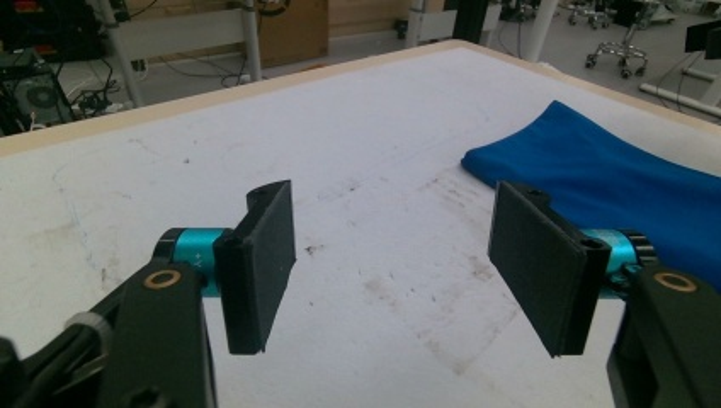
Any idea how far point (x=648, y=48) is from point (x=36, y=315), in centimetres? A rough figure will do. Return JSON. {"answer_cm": 413}
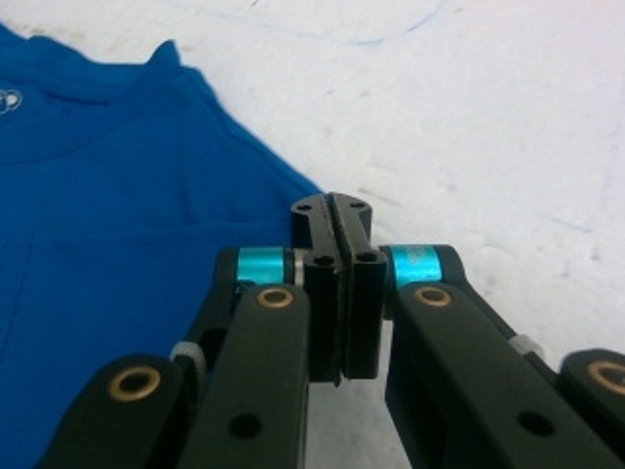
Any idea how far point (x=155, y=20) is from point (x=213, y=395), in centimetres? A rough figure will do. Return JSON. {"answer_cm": 19}
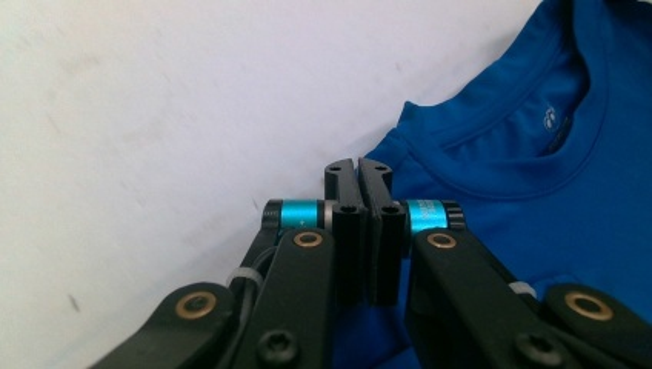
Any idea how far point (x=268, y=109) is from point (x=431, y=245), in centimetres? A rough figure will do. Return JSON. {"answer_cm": 11}
